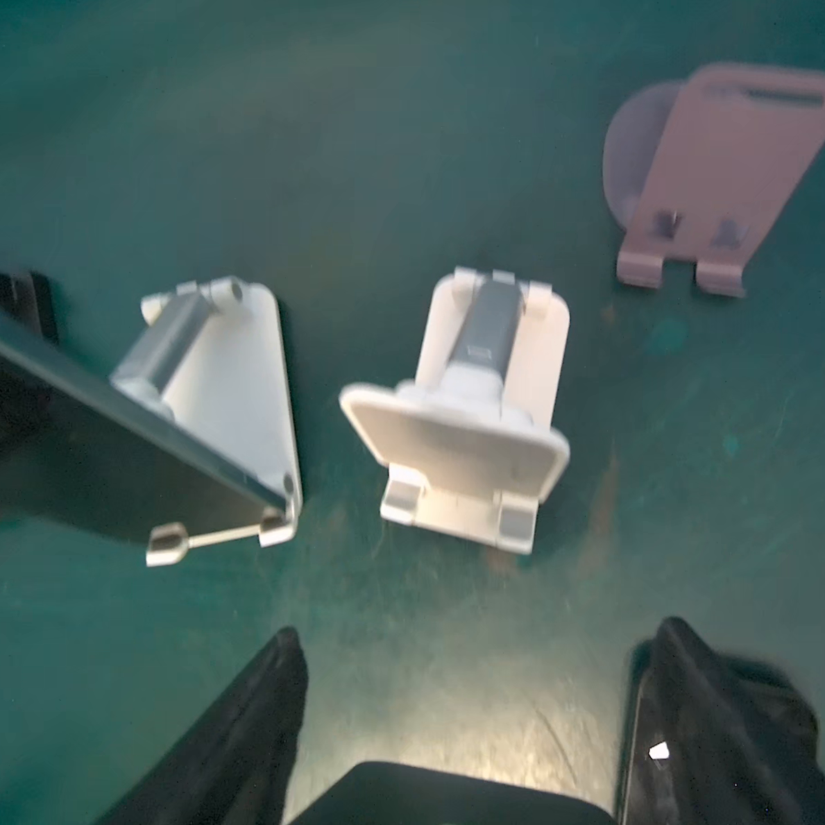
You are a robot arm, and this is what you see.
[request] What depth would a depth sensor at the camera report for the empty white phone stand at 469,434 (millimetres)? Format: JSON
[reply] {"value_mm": 132}
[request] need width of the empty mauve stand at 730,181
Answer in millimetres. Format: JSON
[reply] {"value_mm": 85}
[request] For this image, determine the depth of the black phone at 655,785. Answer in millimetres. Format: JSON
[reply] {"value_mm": 195}
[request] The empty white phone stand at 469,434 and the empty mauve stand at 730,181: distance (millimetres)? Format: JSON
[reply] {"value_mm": 149}
